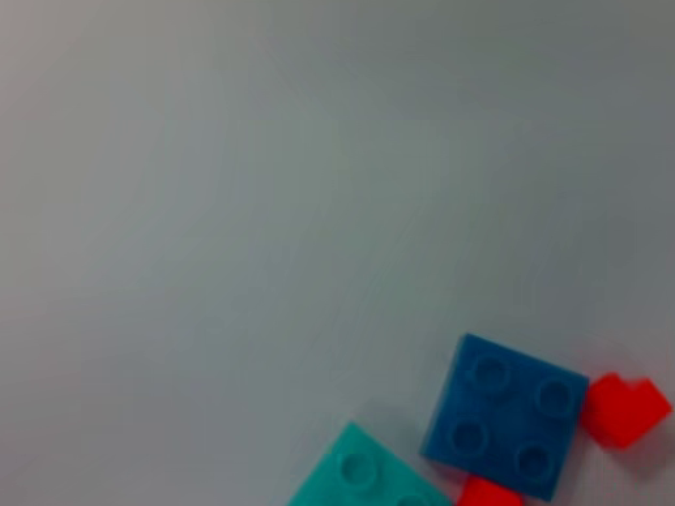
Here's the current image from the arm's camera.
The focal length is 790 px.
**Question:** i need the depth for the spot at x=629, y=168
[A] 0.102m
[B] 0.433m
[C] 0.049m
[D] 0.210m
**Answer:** [D] 0.210m

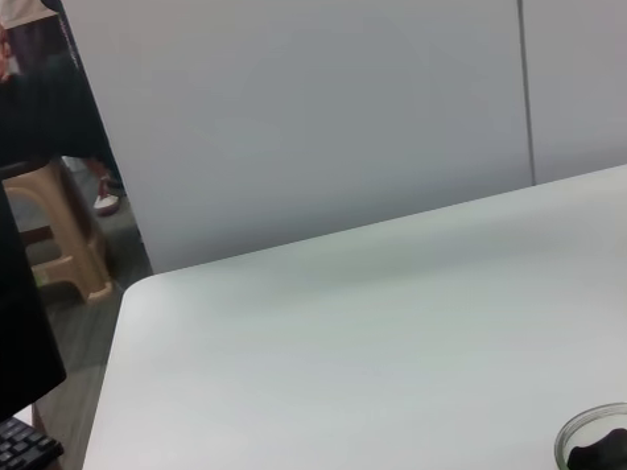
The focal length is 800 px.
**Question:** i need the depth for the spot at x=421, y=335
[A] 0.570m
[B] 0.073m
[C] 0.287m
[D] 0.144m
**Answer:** [A] 0.570m

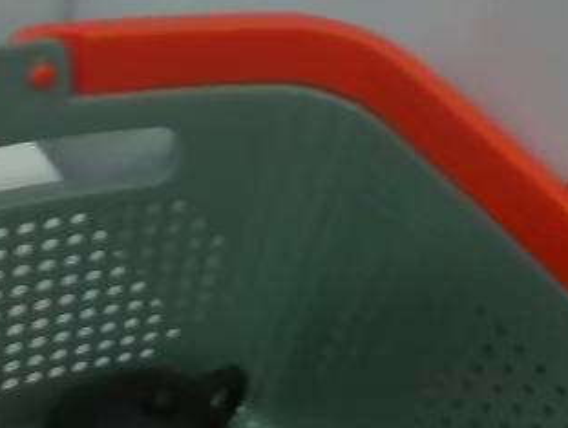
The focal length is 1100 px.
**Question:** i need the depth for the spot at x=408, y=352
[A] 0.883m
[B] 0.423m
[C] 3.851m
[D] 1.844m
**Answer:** [B] 0.423m

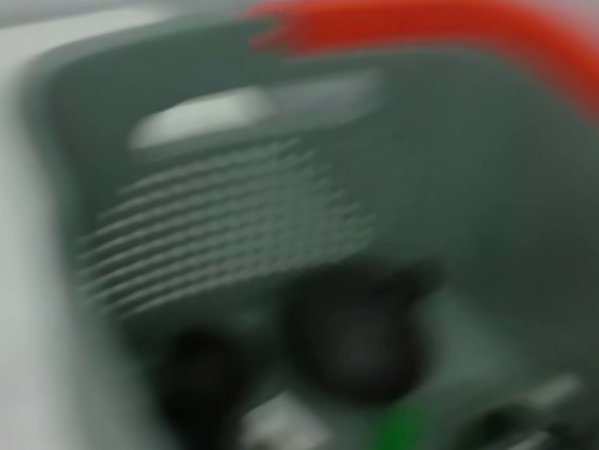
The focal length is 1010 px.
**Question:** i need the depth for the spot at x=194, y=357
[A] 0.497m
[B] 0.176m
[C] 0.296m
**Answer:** [A] 0.497m

